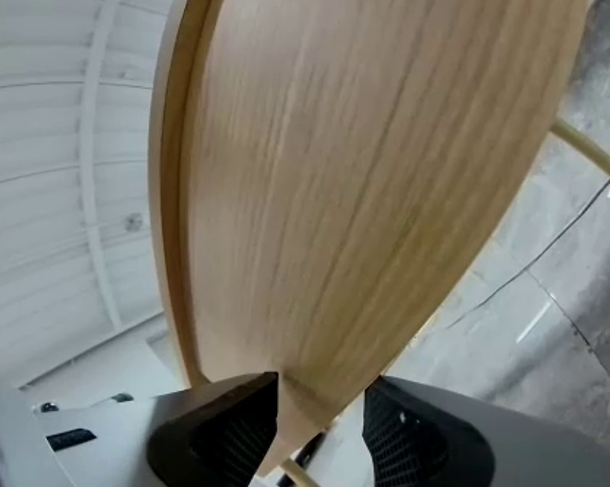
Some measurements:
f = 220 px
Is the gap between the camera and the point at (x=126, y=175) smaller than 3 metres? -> yes
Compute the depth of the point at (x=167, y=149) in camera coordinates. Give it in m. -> 0.09 metres
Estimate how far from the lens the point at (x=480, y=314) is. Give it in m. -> 0.59 metres
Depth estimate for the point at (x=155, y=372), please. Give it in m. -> 2.10 metres
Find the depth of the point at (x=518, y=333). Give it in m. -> 0.41 metres
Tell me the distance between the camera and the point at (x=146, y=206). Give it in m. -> 2.26 metres
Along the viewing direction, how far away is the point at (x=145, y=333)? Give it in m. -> 2.52 metres
